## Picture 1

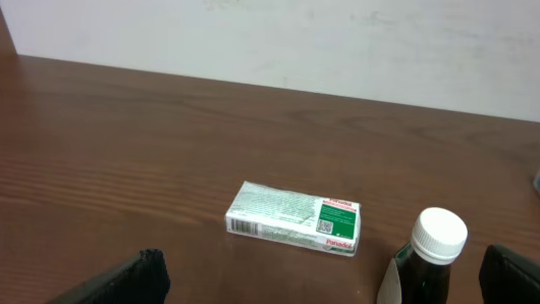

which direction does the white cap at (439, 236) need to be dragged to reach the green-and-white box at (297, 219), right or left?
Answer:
Left.
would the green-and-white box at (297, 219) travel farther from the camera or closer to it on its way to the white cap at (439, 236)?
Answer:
Closer.
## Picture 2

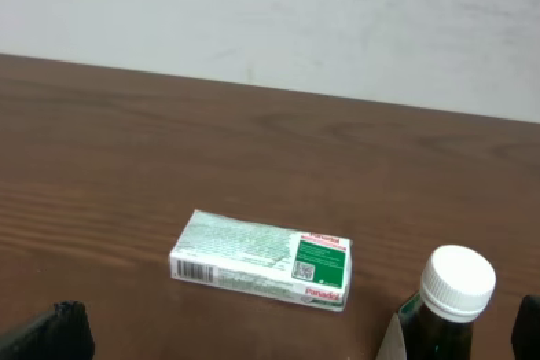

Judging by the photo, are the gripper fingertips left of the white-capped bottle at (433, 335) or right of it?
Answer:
Left.
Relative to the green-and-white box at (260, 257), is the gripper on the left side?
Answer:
No.
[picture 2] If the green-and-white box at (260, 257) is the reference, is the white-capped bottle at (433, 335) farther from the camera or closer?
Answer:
Closer.
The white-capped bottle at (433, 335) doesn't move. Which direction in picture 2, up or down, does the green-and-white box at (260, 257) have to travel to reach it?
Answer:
Down.
